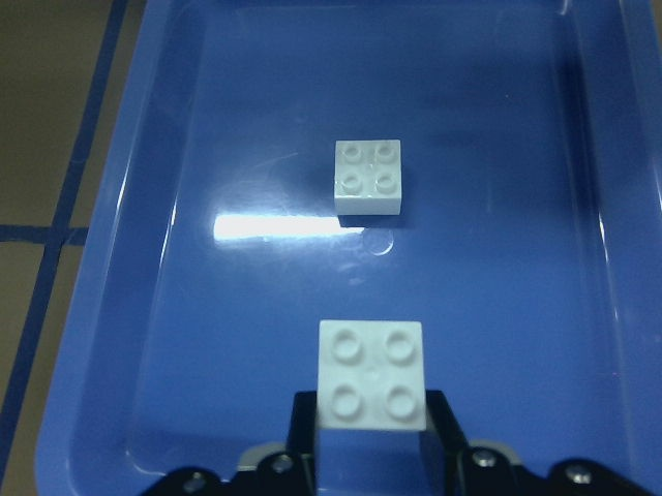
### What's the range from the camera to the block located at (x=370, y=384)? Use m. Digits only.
0.141

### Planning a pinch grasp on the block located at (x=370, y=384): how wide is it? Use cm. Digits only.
3.1

